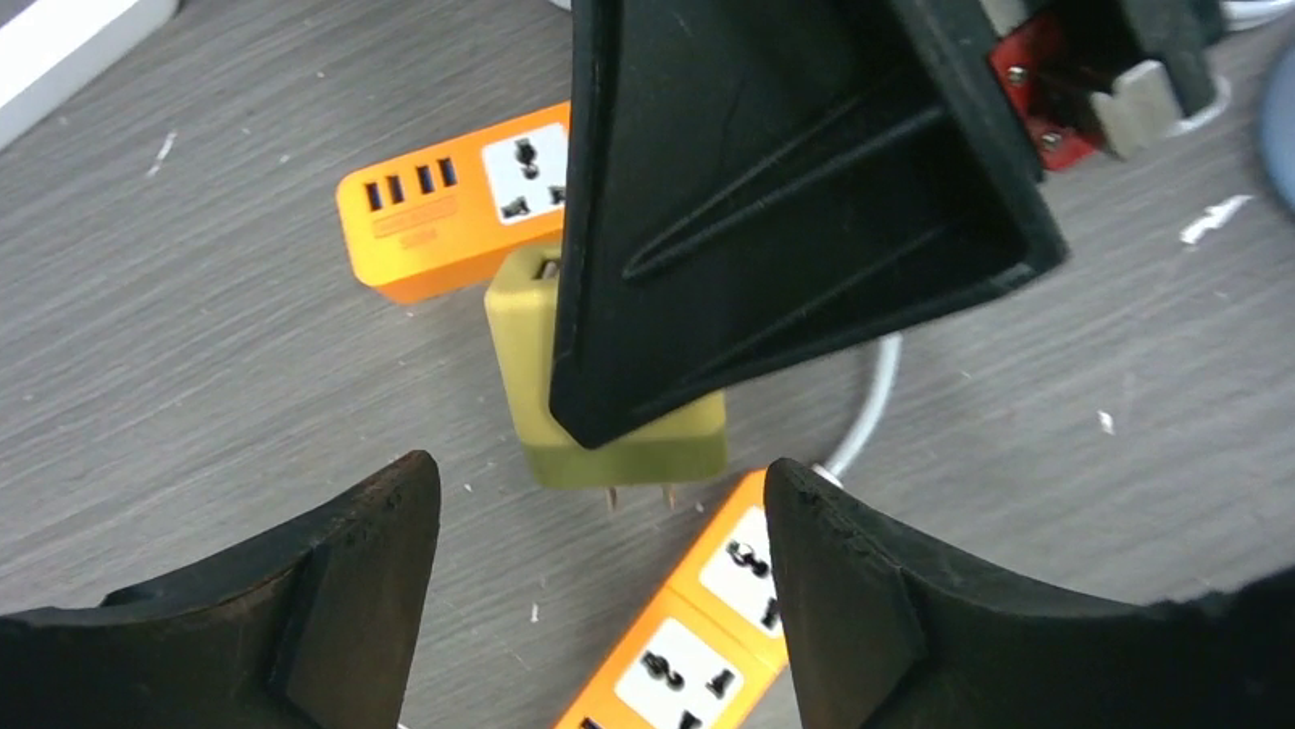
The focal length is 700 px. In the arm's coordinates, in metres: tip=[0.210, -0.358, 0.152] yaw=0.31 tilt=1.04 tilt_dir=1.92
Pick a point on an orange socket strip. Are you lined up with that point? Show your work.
Orange socket strip: pixel (674, 689)
Going straight down, the gripper lands at: (599, 475)
Error right in the image: about 0.016 m
Error up in the image: about -0.069 m
Image right, in the arm's axes = (cos(yaw), sin(yaw)) = (cos(0.31), sin(0.31)) = (0.952, 0.305)
Image up, in the arm's axes = (-sin(yaw), cos(yaw)) = (-0.305, 0.952)
Move = error right * image right + error up * image up = 0.016 * (0.952, 0.305) + (-0.069) * (-0.305, 0.952) = (0.036, -0.061) m
Goal = tip + move = (0.210, -0.358) + (0.036, -0.061) = (0.246, -0.419) m
Distance to move = sqrt(0.036^2 + (-0.061)^2) = 0.071 m
Lined up (within 0.02 m)? 0.071 >= 0.02, so no
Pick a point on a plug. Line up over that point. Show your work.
Plug: pixel (670, 452)
Going straight down, the gripper lands at: (599, 475)
Error right in the image: about 0.015 m
Error up in the image: about 0.004 m
Image right, in the arm's axes = (cos(yaw), sin(yaw)) = (cos(0.31), sin(0.31)) = (0.952, 0.305)
Image up, in the arm's axes = (-sin(yaw), cos(yaw)) = (-0.305, 0.952)
Move = error right * image right + error up * image up = 0.015 * (0.952, 0.305) + 0.004 * (-0.305, 0.952) = (0.013, 0.008) m
Goal = tip + move = (0.210, -0.358) + (0.013, 0.008) = (0.223, -0.350) m
Distance to move = sqrt(0.013^2 + 0.008^2) = 0.015 m
Lined up before the move (within 0.02 m)? 0.015 < 0.02, so yes
